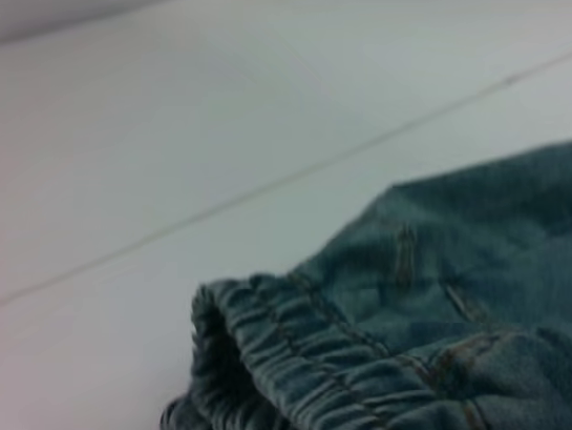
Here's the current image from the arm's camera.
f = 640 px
<question>What's the camera depth reading for the point at <452, 88> (cm)?</question>
<answer>50.5 cm</answer>
<question>What's the camera depth reading for the point at <301, 117> (cm)?</question>
<answer>49.1 cm</answer>
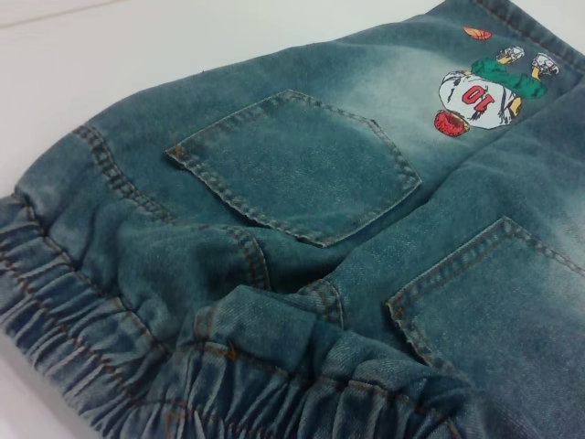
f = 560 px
<question>What's the camera depth reading for the point at <121, 283> (cm)?</question>
<answer>25.5 cm</answer>
<question>What's the camera depth reading for the point at <57, 402> (cm)?</question>
<answer>23.0 cm</answer>
